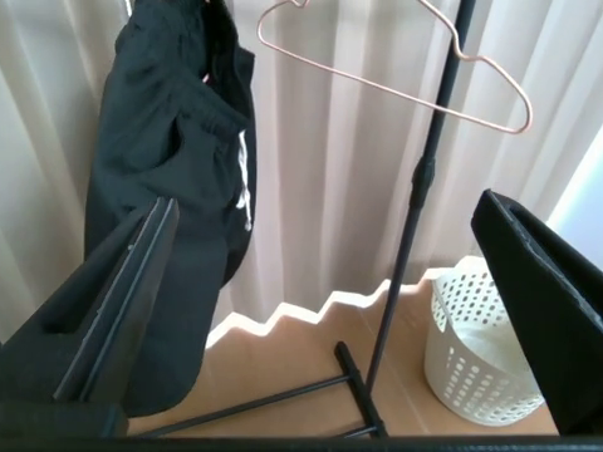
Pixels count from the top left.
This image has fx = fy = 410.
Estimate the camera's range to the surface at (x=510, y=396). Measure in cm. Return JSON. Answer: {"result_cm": 103.3}
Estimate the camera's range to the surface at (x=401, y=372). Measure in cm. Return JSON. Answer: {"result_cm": 134.7}
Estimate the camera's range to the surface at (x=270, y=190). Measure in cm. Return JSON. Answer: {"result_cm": 112.6}
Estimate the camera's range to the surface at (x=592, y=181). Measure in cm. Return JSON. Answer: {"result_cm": 145.5}
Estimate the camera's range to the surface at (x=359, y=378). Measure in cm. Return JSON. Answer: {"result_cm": 128.0}
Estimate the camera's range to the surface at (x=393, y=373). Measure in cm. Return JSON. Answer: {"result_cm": 134.2}
